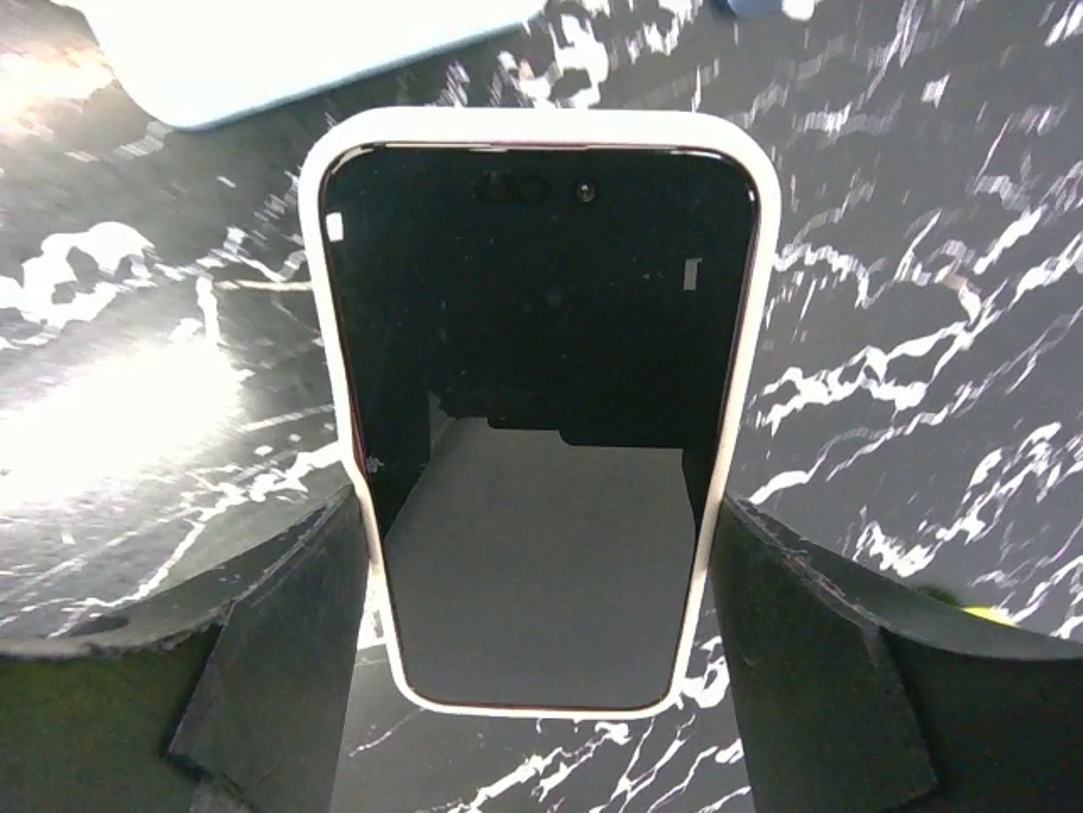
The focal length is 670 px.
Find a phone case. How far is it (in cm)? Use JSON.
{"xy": [498, 127], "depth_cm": 9.6}
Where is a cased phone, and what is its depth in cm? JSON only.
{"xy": [538, 280], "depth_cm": 10.8}
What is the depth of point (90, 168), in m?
0.217
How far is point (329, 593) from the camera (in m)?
0.111
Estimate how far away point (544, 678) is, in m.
0.164
